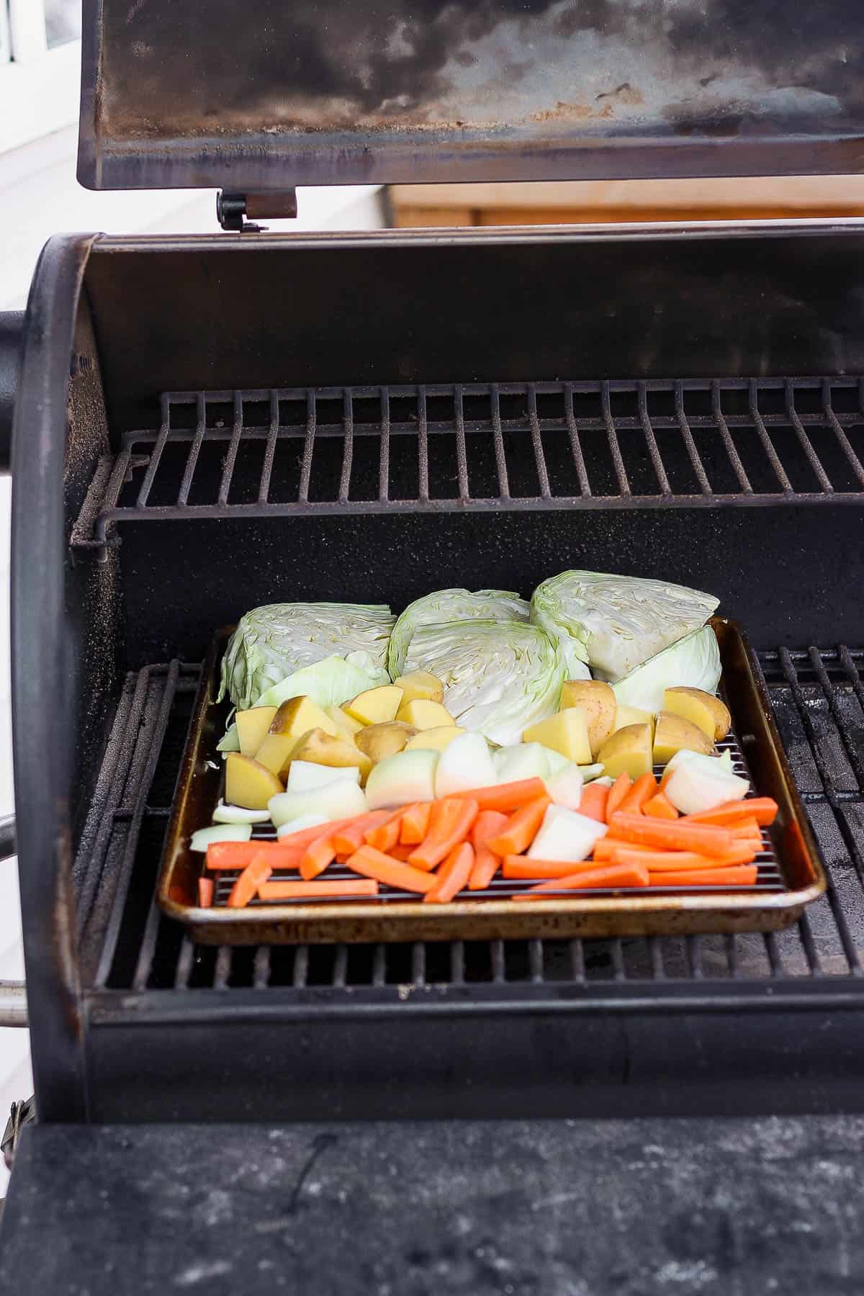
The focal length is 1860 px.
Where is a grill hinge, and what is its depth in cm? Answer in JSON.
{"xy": [254, 209], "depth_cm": 131.9}
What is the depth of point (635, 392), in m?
1.43
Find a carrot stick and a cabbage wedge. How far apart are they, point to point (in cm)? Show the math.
Carrot stick: at (591, 880), depth ≈ 118.5 cm
Cabbage wedge: at (617, 618), depth ≈ 142.6 cm
Gap in the image plane ≈ 17.5 cm
Depth gap = 142.6 - 118.5 = 24.1 cm
Straight-line distance = √(gap in the image plane² + depth gap²) = √(17.5² + 24.1²) = 29.8 cm
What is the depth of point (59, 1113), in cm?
112.1
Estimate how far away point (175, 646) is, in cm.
151.3
